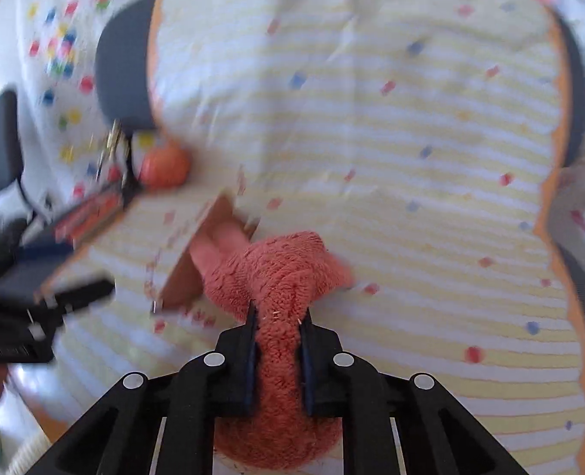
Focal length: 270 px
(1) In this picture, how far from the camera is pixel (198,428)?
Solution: 4.7 cm
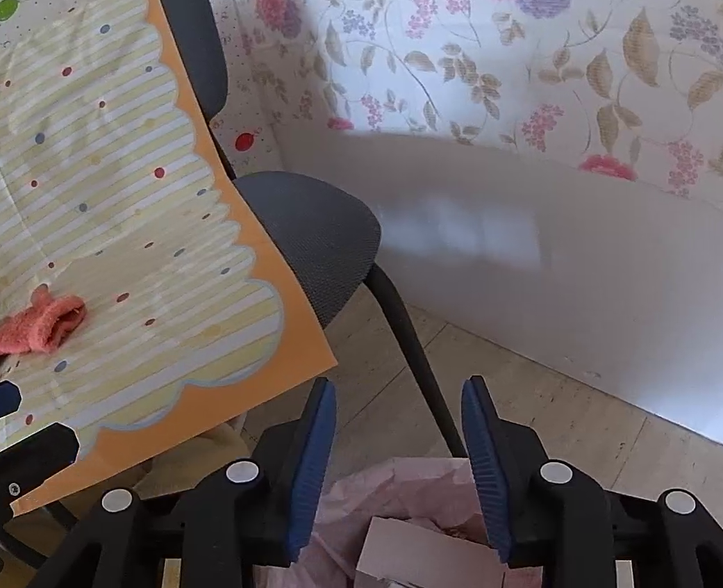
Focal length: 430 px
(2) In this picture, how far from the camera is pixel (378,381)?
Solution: 82.8 cm
